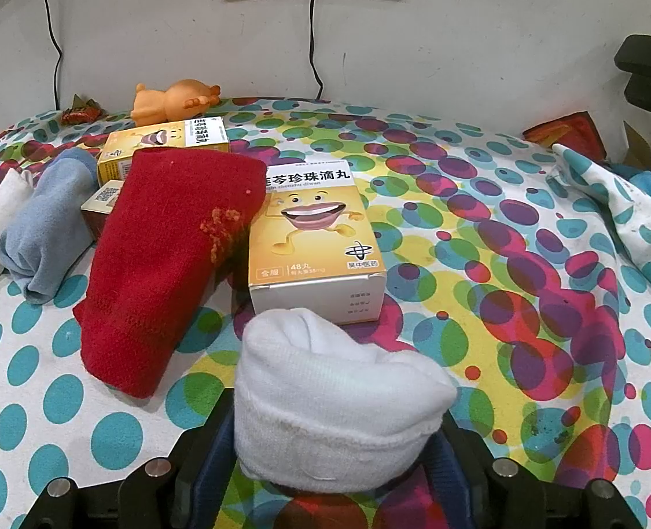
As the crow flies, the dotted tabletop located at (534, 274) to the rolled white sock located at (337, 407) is 146 millimetres.
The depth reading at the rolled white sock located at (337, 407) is 73 millimetres.
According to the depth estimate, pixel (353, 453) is 74 millimetres from the camera.
